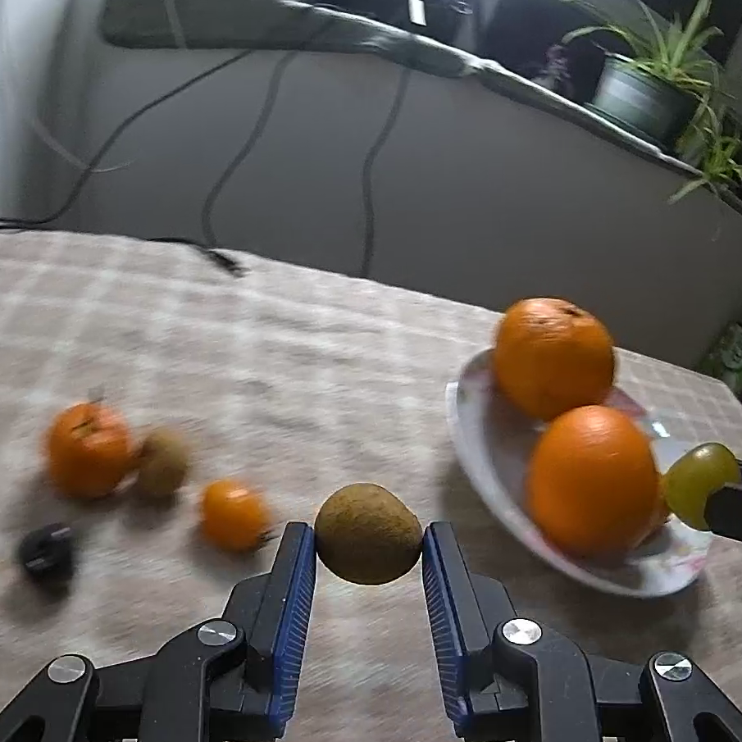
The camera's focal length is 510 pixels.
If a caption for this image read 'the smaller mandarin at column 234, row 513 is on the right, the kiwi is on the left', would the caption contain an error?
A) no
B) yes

B)

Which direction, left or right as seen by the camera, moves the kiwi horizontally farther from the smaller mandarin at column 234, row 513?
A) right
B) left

A)

